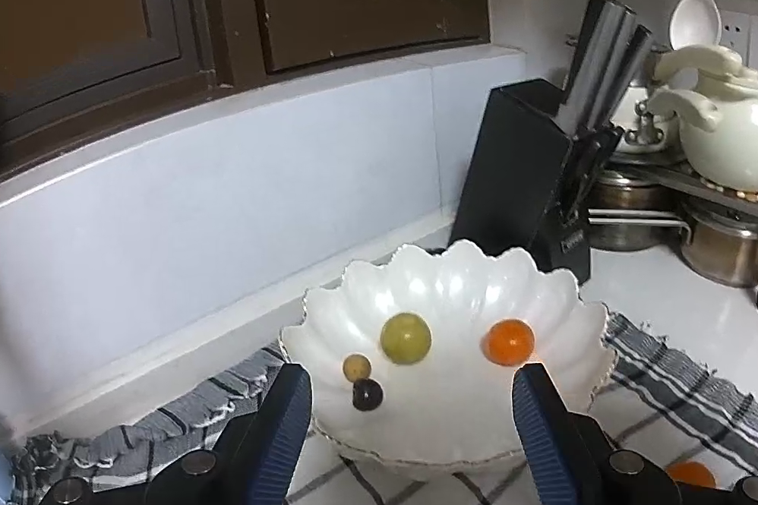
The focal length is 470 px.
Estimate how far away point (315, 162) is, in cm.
46.7
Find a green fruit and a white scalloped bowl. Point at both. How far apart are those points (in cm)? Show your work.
Green fruit: pixel (406, 336), depth ~ 42.1 cm
White scalloped bowl: pixel (444, 418), depth ~ 37.7 cm
Offset across the image ~ 7.2 cm
Depth offset = 42.1 - 37.7 = 4.4 cm
Total distance = sqrt(offset across the image**2 + depth offset**2) = sqrt(7.2**2 + 4.4**2) = 8.4 cm
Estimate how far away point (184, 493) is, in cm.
6.6
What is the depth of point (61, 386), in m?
0.350
